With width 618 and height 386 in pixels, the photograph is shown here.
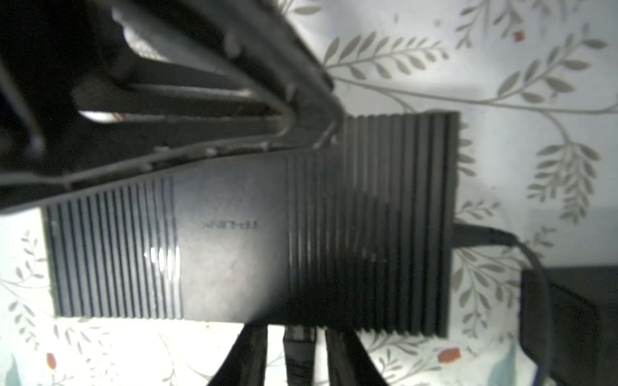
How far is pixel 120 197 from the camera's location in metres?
0.074

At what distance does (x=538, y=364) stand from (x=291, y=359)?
0.096 m

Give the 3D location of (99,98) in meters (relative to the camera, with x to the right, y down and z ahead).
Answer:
(-0.059, -0.025, 0.065)

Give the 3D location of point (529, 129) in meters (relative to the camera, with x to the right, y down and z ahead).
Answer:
(0.090, -0.021, 0.084)

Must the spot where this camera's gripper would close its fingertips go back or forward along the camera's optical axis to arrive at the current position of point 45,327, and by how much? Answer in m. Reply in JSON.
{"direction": "forward", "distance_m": 0.021}

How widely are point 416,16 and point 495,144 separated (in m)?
0.056

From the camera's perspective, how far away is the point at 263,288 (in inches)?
2.88

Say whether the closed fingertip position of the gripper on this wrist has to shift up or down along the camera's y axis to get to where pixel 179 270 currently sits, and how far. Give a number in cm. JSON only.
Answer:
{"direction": "up", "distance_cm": 2.4}

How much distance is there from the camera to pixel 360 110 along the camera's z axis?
0.292 ft

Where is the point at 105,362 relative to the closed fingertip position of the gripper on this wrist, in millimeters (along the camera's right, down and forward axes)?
(-101, 36, 20)

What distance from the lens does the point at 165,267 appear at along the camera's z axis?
76mm

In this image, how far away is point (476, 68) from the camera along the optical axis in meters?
0.084

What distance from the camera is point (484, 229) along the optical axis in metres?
0.087

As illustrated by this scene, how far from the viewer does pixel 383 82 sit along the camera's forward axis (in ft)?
0.286

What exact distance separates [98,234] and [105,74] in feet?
0.168

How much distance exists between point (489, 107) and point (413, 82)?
3.1cm

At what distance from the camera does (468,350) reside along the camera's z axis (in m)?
0.095

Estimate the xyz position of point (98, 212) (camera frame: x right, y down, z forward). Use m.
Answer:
(-0.070, 0.008, 0.076)

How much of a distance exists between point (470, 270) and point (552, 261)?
3.1 cm

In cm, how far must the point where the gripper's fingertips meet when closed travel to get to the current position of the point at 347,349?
3.3

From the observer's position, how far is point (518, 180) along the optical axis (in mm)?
86

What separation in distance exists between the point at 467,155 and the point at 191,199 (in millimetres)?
106
